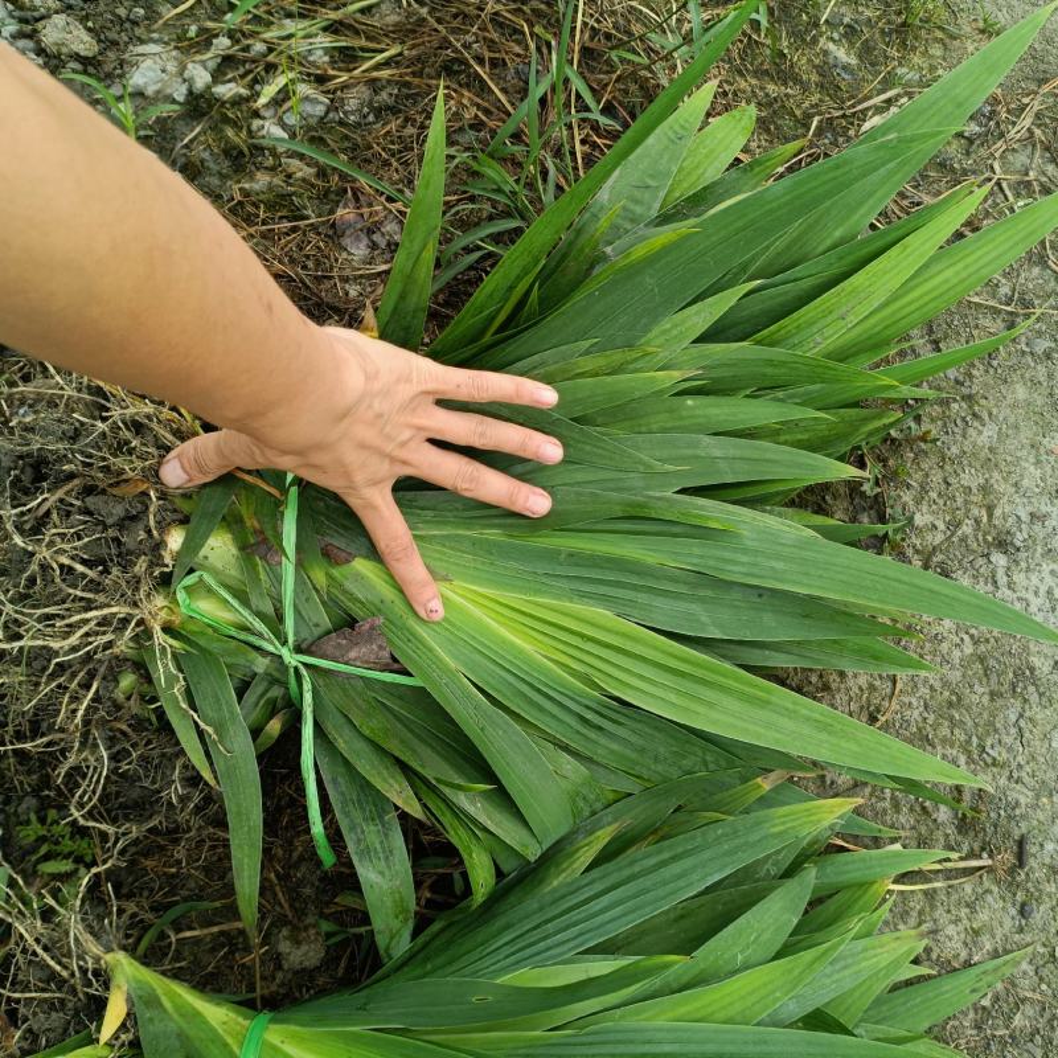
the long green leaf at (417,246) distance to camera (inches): 26.9
